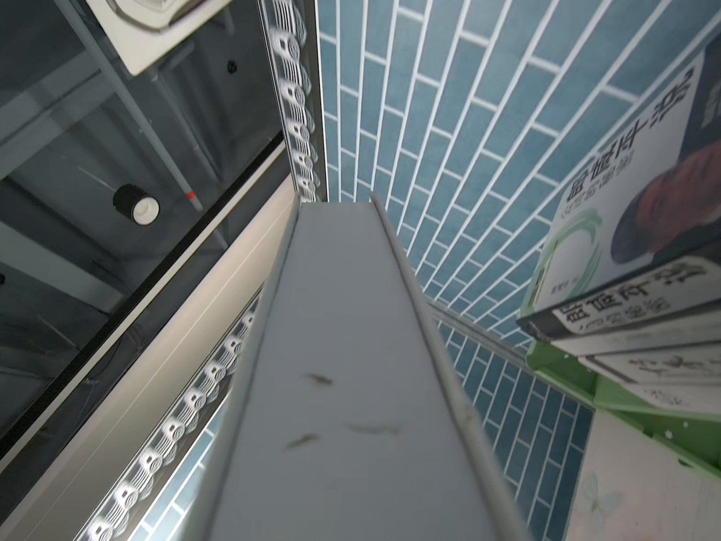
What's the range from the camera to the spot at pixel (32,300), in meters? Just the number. 1.968
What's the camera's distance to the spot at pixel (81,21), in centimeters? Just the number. 118.9
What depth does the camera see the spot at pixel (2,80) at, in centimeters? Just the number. 127.9
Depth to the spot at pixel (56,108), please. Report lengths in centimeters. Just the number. 142.0
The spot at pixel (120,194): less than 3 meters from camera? yes
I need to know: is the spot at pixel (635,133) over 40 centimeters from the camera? no
